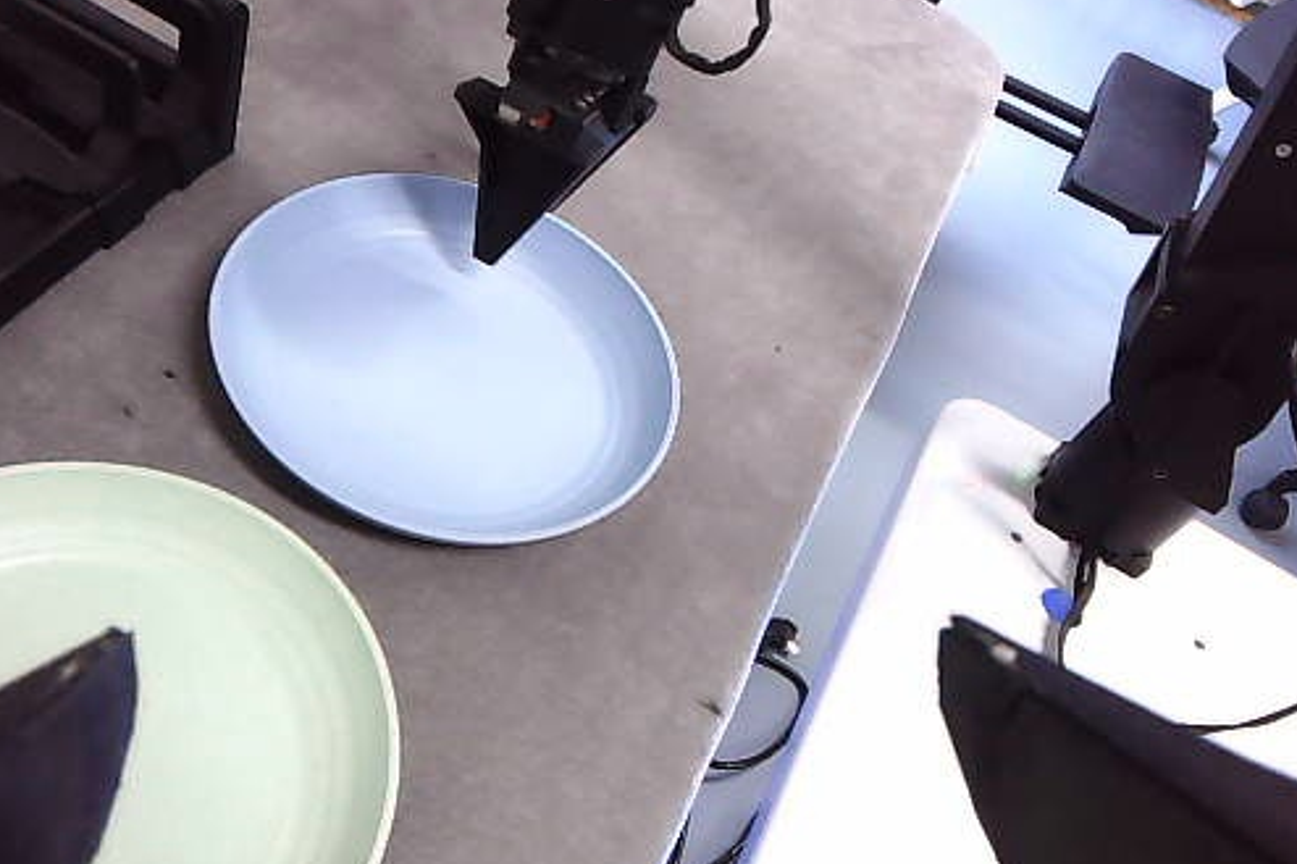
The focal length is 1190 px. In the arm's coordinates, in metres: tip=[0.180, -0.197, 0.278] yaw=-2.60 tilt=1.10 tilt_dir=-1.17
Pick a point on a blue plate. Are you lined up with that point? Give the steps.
Blue plate: pixel (439, 371)
Going straight down, the gripper lands: below the picture
Offset right in the picture ≈ 0.022 m
Offset up in the picture ≈ 0.288 m
Picture right, in the arm's axes = (cos(yaw), sin(yaw)) = (cos(-2.60), sin(-2.60)) = (-0.857, -0.516)
Picture up, in the arm's axes = (-sin(yaw), cos(yaw)) = (0.516, -0.857)
Move = offset right × picture right + offset up × picture up = 0.022 × (-0.857, -0.516) + 0.288 × (0.516, -0.857) = (0.130, -0.258) m
Target = tip + move = (0.180, -0.197) + (0.130, -0.258) = (0.310, -0.455) m
Distance to move = √(0.130² + (-0.258)²) = 0.289 m
Lined up (within 0.02 m)? 0.289 ≥ 0.02, so no
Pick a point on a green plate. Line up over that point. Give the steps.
Green plate: pixel (206, 657)
Going straight down, the gripper lands: below the picture
Offset right in the picture ≈ -0.051 m
Offset up in the picture ≈ 0.139 m
Picture right, in the arm's axes = (cos(yaw), sin(yaw)) = (cos(-2.60), sin(-2.60)) = (-0.857, -0.516)
Picture up, in the arm's axes = (-sin(yaw), cos(yaw)) = (0.516, -0.857)
Move = offset right × picture right + offset up × picture up = -0.051 × (-0.857, -0.516) + 0.139 × (0.516, -0.857) = (0.115, -0.093) m
Target = tip + move = (0.180, -0.197) + (0.115, -0.093) = (0.295, -0.290) m
Distance to move = √(0.115² + (-0.093)²) = 0.148 m
Lined up before the move (within 0.02 m)? 0.148 ≥ 0.02, so no
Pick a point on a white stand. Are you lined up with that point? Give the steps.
White stand: pixel (914, 657)
Going straight down, the gripper lands: below the picture
Offset right in the picture ≈ 0.226 m
Offset up in the picture ≈ 0.182 m
Picture right, in the arm's axes = (cos(yaw), sin(yaw)) = (cos(-2.60), sin(-2.60)) = (-0.857, -0.516)
Picture up, in the arm's axes = (-sin(yaw), cos(yaw)) = (0.516, -0.857)
Move = offset right × picture right + offset up × picture up = 0.226 × (-0.857, -0.516) + 0.182 × (0.516, -0.857) = (-0.100, -0.273) m
Target = tip + move = (0.180, -0.197) + (-0.100, -0.273) = (0.080, -0.470) m
Distance to move = √((-0.100)² + (-0.273)²) = 0.291 m
Lined up (within 0.02 m)? 0.291 ≥ 0.02, so no
